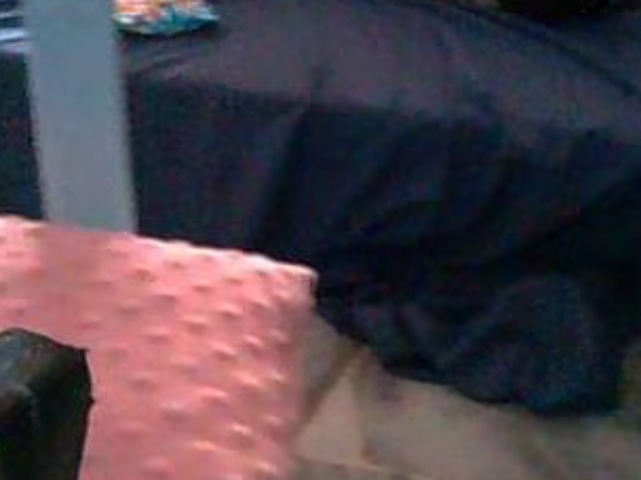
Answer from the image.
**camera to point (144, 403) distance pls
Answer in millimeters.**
Roughly 331 millimeters from the viewpoint.

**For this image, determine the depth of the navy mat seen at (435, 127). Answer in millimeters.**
It's roughly 835 millimeters from the lens.

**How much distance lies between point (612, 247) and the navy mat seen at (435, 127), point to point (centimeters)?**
About 21.8 centimeters, straight-line.

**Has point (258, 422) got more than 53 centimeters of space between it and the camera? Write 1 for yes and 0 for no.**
0

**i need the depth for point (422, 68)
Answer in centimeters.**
I'd estimate 89.1 centimeters.

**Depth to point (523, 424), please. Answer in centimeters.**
Around 83.1 centimeters.

